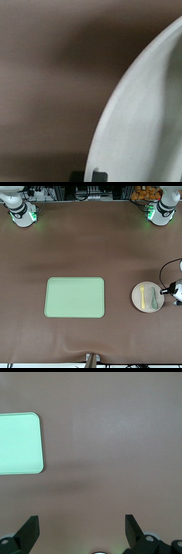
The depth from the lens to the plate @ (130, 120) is 153 millimetres.
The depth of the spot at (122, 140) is 155 millimetres.
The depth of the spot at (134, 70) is 139 millimetres.
